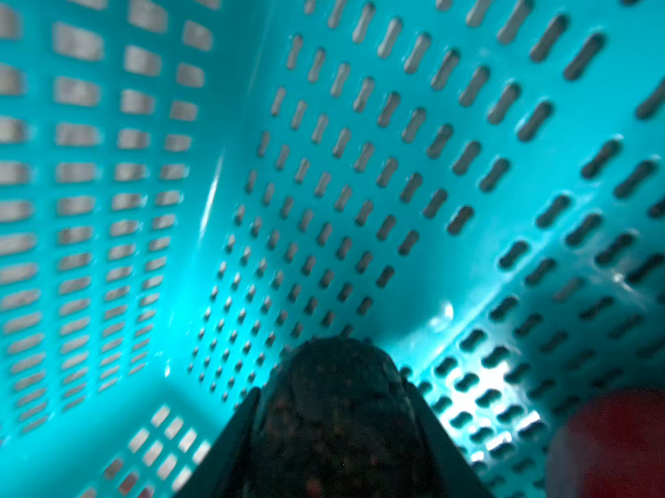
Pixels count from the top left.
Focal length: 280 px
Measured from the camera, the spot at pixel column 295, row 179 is 104mm away.
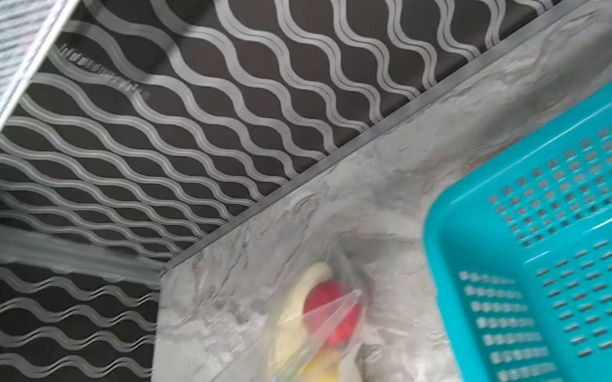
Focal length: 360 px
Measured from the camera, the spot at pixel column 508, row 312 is 229mm away.
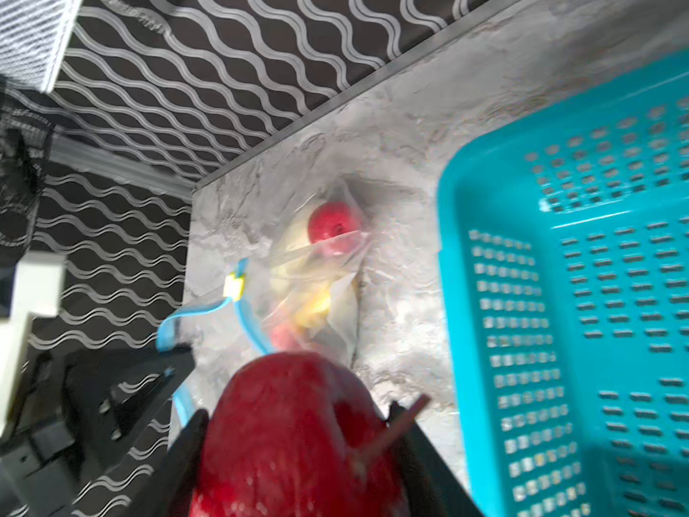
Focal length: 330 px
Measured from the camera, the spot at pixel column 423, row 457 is 78mm away.
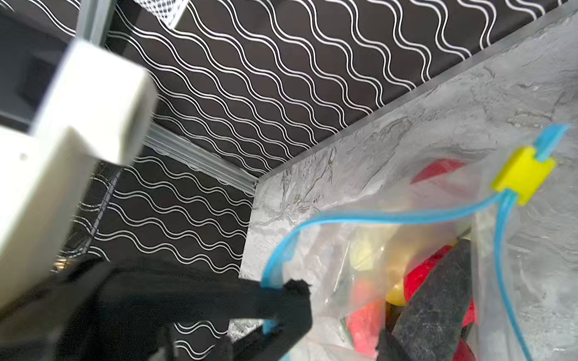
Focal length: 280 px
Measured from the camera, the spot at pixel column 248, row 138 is 634mm away.
